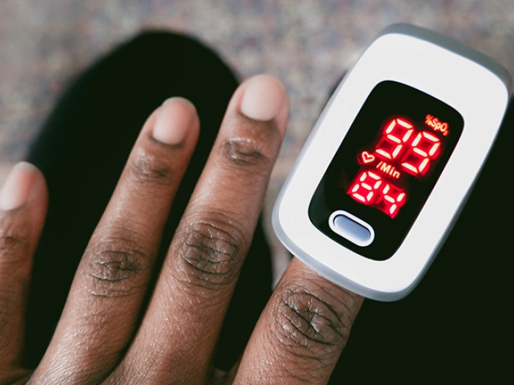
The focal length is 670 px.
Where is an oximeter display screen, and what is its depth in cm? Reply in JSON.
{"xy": [385, 168], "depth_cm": 14.5}
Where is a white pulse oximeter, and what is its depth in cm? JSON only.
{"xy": [391, 161], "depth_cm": 14.5}
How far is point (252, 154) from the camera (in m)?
0.166
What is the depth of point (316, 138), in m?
0.147
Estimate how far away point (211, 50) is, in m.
0.199
